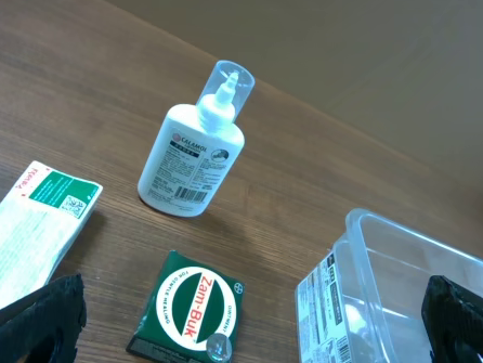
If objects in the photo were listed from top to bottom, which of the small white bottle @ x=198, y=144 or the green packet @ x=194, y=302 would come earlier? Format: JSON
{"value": "the small white bottle"}
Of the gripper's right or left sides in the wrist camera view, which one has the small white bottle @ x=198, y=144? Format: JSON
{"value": "left"}
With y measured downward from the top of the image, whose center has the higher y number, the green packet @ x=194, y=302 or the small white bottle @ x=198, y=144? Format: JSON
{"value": "the green packet"}
